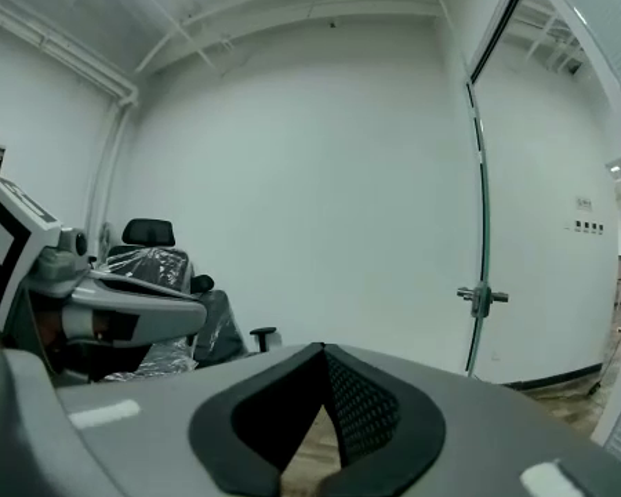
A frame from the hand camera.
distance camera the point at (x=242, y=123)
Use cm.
approximately 159.2 centimetres
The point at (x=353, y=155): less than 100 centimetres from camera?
no
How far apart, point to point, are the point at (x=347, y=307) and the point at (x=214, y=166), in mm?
approximately 1545 millimetres
